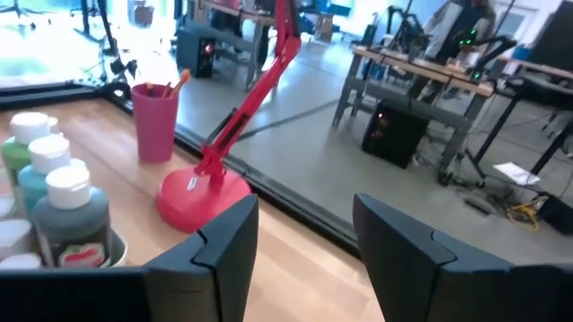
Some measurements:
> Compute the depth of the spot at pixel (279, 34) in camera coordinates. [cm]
Somewhere near 43.1 cm.
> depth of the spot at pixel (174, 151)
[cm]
About 58.0 cm from the camera.
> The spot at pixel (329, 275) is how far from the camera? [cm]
Its depth is about 40.2 cm.
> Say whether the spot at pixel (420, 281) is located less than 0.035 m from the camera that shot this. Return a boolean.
false
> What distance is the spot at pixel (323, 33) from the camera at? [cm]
Its depth is about 478.7 cm.
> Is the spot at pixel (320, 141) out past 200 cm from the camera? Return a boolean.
true
